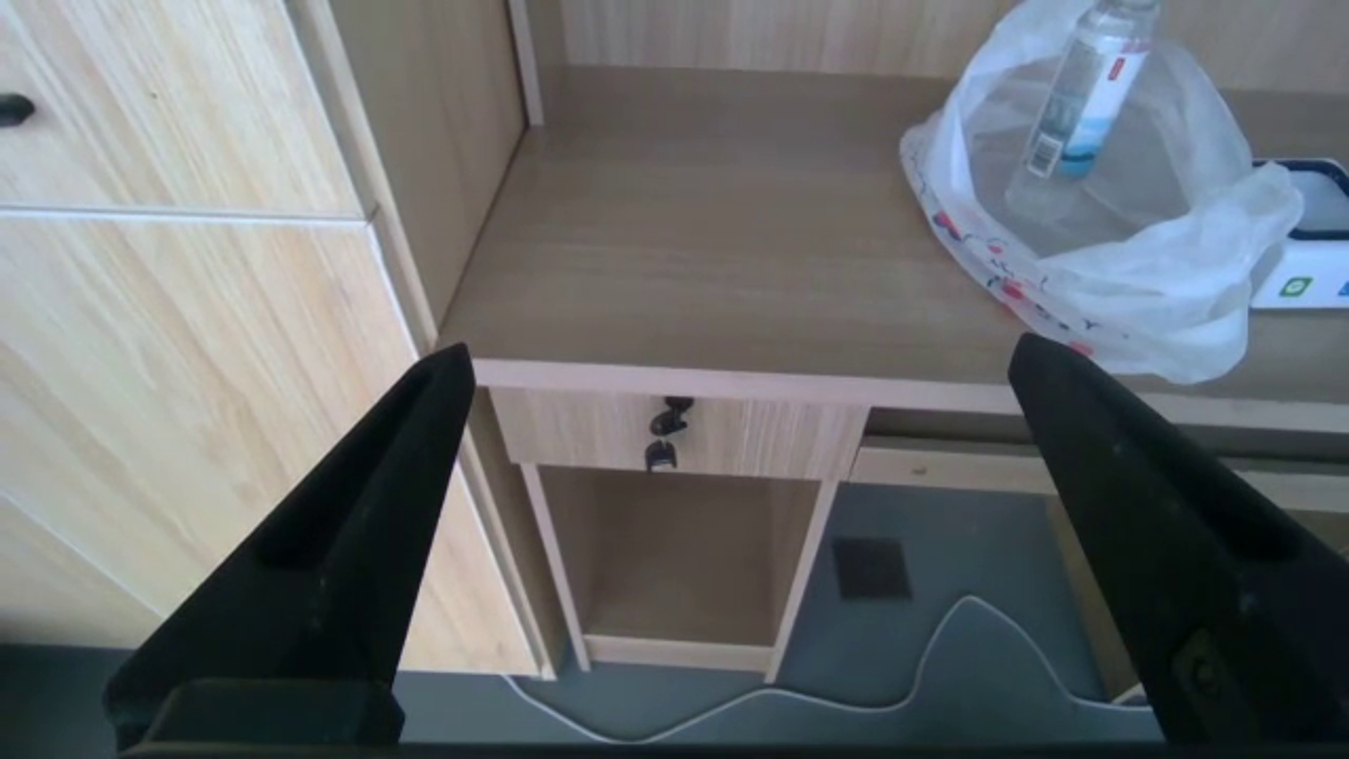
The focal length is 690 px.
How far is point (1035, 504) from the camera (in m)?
1.21
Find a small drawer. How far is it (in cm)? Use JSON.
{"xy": [751, 439], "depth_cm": 56.8}
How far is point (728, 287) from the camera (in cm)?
54.6
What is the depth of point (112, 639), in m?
1.01
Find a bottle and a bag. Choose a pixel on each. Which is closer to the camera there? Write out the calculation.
Bottle: pixel (1111, 34), depth ≈ 50.2 cm
Bag: pixel (1122, 281), depth ≈ 43.1 cm
Compare the depths: 43.1 < 50.2
Closer: bag
